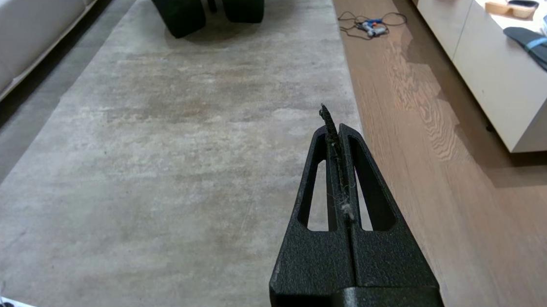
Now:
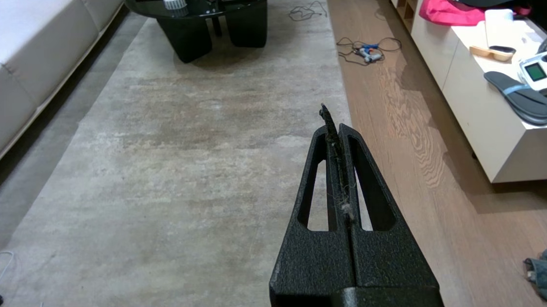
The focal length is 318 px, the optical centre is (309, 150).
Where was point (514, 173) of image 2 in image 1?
[537, 141]
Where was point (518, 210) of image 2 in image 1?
[541, 184]
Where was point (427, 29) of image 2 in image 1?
out of view
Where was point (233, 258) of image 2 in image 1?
[223, 235]
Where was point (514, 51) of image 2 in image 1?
[536, 6]
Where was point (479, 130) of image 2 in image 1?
[496, 95]
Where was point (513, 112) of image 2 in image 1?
[538, 67]
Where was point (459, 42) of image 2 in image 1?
[472, 3]
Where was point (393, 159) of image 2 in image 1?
[400, 132]
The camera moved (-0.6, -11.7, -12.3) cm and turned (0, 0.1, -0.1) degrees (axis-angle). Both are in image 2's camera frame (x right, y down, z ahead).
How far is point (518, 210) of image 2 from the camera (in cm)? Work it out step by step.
Match in image 1: (541, 184)
Lens distortion: small
With the camera's turn undone = (541, 184) rotated by (0, -0.1, 0.1) degrees = (540, 184)
Parallax in y = 184 − 210 = -26 px
Pixels from centre = 184 − 150 = 34 px
Depth = (focal length × move down − pixels from centre × move ahead) ÷ parallax = (318 × (-11.7) − 34 × (-12.3)) ÷ (-26) = (-3720.6 − (-418.2)) ÷ (-26) = -3302.4 ÷ (-26) = 127.0 cm
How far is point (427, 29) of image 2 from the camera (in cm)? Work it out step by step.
Match in image 1: out of view, so can't triangulate
Estimated depth ≈ 169.4 cm
